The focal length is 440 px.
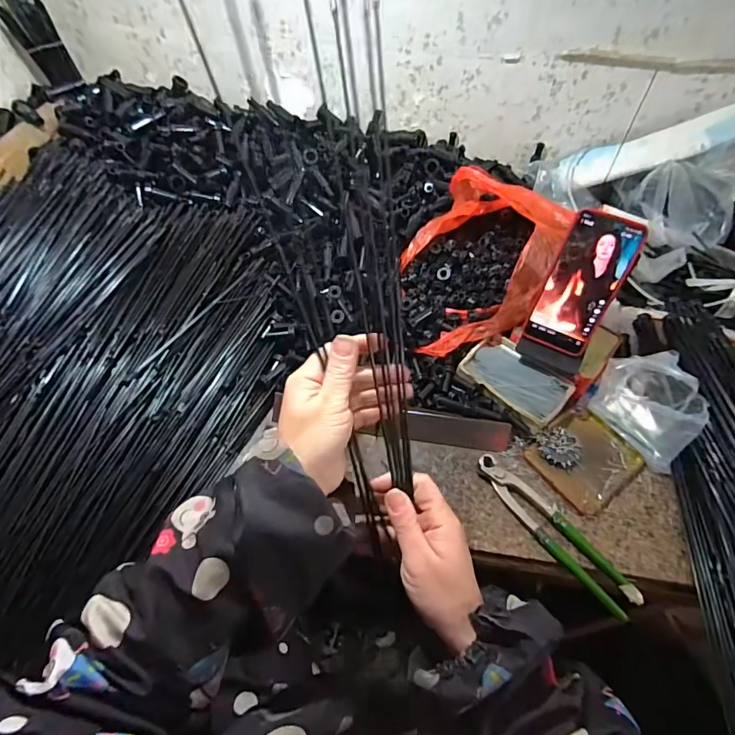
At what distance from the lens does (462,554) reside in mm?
311

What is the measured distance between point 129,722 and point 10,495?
0.31 m

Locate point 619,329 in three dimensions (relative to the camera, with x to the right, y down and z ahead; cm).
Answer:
(37.8, -5.7, 66.9)

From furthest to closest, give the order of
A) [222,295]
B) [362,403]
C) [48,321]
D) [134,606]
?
[222,295], [48,321], [362,403], [134,606]

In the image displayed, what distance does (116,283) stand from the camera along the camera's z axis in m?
0.58

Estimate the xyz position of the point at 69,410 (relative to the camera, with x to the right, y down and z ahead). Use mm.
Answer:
(-335, 48, 501)

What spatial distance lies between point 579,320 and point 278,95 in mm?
640

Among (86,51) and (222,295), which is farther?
(86,51)

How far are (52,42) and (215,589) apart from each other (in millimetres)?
893

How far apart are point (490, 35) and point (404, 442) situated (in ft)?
2.19

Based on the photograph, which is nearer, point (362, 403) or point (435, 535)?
point (435, 535)

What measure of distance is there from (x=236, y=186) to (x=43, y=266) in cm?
31.5

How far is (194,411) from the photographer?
52.8cm

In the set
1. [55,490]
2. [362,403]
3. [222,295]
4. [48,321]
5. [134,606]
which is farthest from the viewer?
[222,295]

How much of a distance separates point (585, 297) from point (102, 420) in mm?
579

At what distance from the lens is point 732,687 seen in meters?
0.41

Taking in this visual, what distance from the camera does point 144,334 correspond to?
560 mm

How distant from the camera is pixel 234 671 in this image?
51.7 centimetres

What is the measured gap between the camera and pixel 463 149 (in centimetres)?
78.7

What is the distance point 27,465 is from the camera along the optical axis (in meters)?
0.47

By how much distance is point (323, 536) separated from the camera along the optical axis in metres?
0.27

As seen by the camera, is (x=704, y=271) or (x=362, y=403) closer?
(x=362, y=403)

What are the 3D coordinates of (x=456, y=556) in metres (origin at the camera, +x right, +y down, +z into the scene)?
(0.062, 0.131, 0.309)
